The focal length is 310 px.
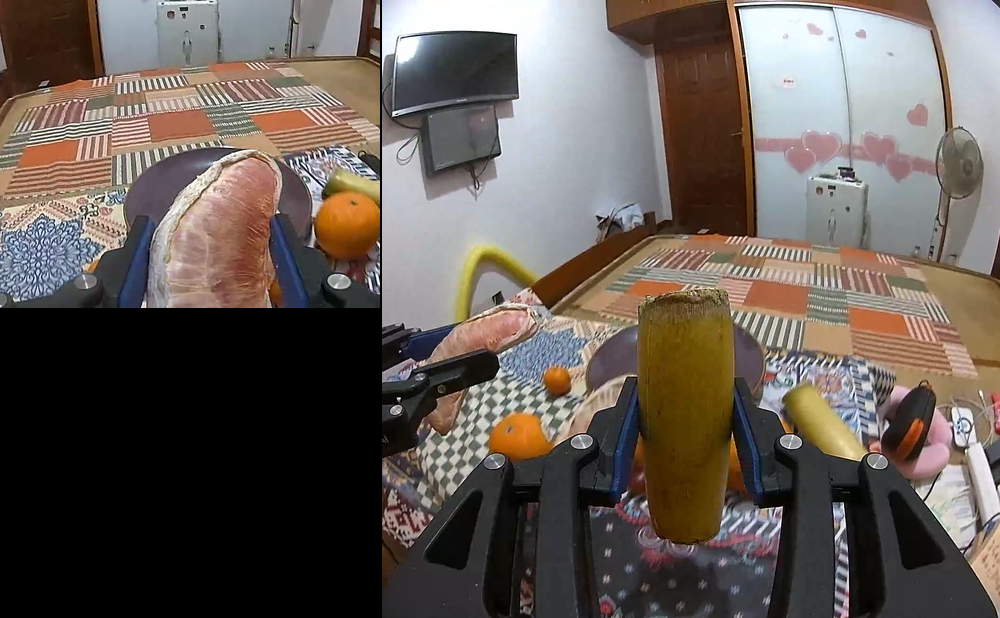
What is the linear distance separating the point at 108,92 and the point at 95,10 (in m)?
1.005

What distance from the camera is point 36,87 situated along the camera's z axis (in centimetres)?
253.4

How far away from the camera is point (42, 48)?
2388 mm

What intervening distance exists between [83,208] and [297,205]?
244mm

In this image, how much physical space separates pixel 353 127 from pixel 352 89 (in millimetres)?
353

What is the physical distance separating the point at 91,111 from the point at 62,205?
2.374ft

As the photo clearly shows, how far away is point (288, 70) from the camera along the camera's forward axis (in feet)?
4.289

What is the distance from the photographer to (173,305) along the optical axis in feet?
0.299

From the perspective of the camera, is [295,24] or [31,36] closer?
[295,24]

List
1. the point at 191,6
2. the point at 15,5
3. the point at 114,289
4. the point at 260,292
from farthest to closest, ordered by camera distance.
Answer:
the point at 15,5 → the point at 191,6 → the point at 260,292 → the point at 114,289

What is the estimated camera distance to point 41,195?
25.96 inches

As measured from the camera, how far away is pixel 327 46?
6.310 feet

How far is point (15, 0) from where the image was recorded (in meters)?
2.112

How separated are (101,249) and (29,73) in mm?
2699

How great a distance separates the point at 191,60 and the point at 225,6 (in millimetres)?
578

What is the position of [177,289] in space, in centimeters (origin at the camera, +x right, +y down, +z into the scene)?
(-0.4, 4.4, 9.4)

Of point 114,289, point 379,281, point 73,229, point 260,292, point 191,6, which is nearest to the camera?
point 114,289

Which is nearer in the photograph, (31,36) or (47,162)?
(47,162)

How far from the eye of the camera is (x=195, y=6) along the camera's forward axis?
1.632 metres

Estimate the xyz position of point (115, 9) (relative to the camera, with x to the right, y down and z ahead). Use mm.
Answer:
(-518, -963, 1895)

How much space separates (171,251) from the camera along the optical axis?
9.9cm

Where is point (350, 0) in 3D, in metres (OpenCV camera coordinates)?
(0.970, -0.943, 1.554)

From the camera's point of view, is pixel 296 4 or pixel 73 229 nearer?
pixel 73 229
